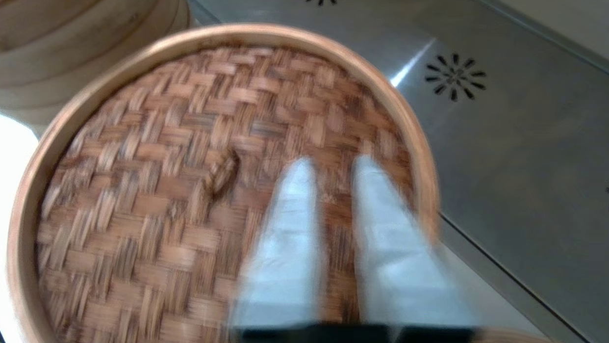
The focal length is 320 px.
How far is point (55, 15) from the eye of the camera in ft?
0.90

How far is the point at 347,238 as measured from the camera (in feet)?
0.55

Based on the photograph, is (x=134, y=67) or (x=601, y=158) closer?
(x=134, y=67)

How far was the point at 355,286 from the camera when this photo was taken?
155mm

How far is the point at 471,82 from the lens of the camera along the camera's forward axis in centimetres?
44.2

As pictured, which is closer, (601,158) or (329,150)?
(329,150)

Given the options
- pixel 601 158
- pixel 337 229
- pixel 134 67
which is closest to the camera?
pixel 337 229

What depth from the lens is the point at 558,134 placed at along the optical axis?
395 mm

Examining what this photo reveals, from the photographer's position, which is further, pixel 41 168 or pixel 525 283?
pixel 525 283

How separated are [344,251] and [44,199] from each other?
8.10 inches

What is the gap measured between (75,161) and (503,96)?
48.8cm

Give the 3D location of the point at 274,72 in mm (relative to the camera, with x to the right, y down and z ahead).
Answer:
(-22, -75, 241)

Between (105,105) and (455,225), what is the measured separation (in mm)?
364

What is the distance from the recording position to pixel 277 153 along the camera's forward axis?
8.03 inches

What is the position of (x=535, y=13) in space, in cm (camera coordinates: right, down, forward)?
(35.3, -24.1, 47.6)

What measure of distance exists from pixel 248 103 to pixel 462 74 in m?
0.36

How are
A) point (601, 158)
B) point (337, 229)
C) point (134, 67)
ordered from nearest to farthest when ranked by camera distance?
point (337, 229) < point (134, 67) < point (601, 158)

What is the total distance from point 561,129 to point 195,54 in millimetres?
442

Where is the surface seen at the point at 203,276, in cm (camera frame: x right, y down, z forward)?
(-5.6, 5.9, 17.8)

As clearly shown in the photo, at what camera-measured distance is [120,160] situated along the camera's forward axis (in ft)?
0.71

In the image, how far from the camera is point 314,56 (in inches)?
9.87

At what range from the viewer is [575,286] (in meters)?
0.32

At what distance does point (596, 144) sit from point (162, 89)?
492 mm
